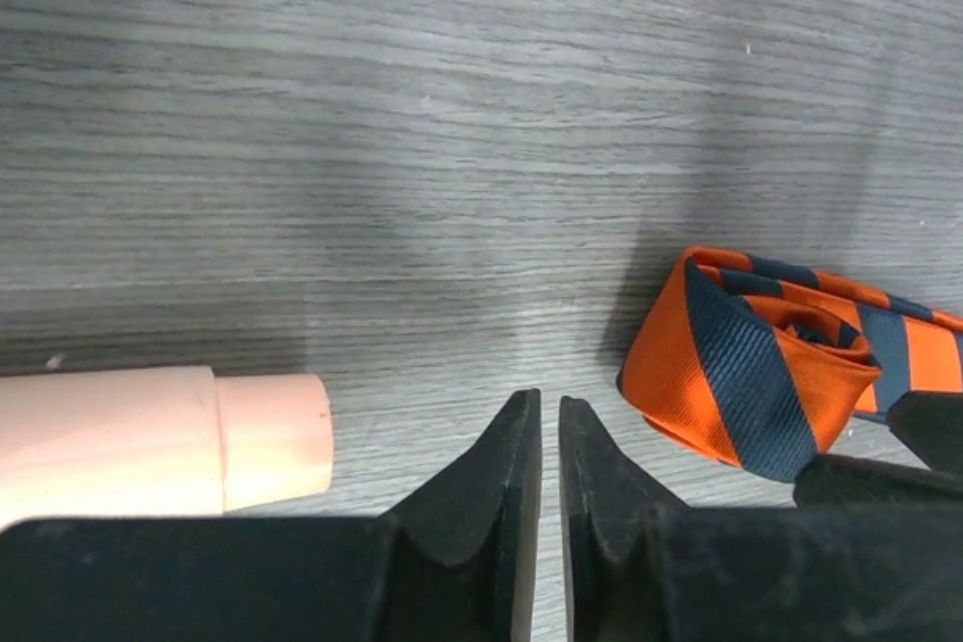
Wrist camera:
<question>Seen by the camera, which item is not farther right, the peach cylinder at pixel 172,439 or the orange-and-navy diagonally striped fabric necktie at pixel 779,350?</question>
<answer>the peach cylinder</answer>
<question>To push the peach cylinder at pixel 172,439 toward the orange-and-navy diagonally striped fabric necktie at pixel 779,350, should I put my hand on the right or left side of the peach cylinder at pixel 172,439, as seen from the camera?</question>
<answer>left</answer>
